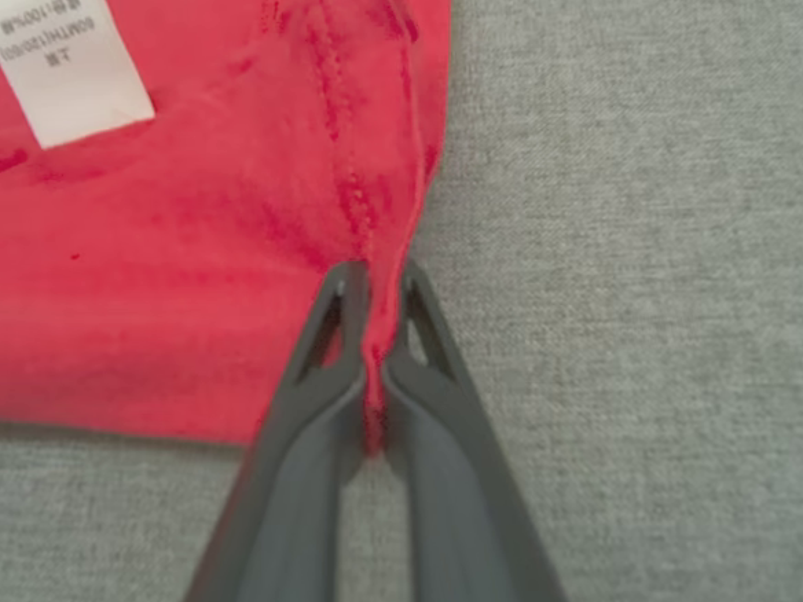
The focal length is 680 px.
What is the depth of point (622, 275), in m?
0.128
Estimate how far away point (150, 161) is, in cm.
14.1
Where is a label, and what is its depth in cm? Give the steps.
Location: (65, 52)
Edge pixels: (10, 82), (118, 33)
Size in the image = sqrt((118 - 10)**2 + (82 - 33)**2) = 119 px
Actual size ~ 2.4 cm
Depth = focal length * actual size / size in the image = 680 * 2.4 / 119 = 13.7 cm
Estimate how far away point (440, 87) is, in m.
0.153
